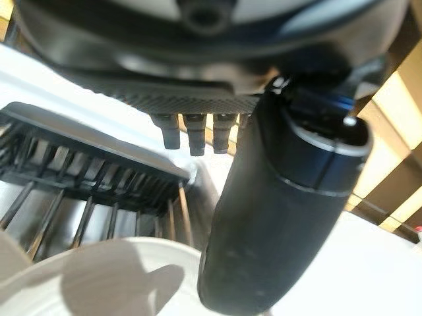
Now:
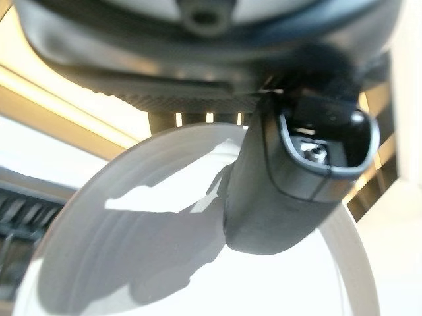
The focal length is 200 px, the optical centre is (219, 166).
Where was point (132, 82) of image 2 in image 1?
on the gripper
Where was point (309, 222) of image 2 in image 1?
on the gripper
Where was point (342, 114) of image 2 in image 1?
on the gripper
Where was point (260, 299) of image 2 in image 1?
out of view
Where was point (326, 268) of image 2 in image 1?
out of view
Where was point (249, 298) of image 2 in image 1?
out of view
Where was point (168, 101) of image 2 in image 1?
on the gripper
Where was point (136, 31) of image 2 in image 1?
on the gripper
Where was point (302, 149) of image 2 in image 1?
moved
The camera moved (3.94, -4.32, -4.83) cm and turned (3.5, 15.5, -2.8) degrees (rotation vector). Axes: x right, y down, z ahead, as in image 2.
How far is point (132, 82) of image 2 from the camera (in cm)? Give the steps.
Same point in image 1: it moves with the camera, so can't triangulate
Depth ≈ 6.1 cm
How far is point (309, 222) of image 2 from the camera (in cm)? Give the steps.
Same point in image 1: it moves with the camera, so can't triangulate
Depth ≈ 6.1 cm
